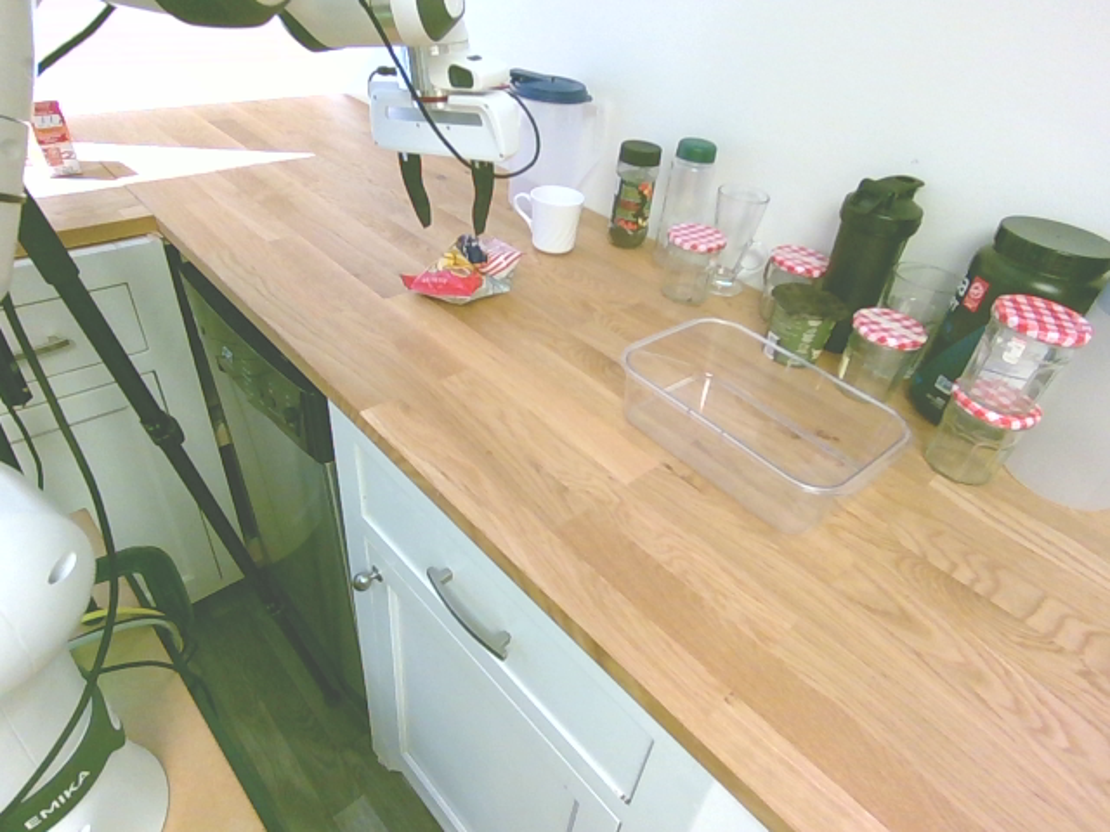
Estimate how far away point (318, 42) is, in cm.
67.8
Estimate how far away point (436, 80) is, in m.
0.746
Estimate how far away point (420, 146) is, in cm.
82.6
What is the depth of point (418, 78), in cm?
75.0
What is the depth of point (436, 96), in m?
0.771
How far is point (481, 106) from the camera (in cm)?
75.5
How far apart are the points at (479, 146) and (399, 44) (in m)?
0.143
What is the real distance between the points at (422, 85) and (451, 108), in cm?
4.2
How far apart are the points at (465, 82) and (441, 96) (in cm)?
4.7
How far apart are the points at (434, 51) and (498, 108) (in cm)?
8.9
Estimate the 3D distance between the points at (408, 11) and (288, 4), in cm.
11.0
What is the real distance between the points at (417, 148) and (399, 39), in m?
0.172
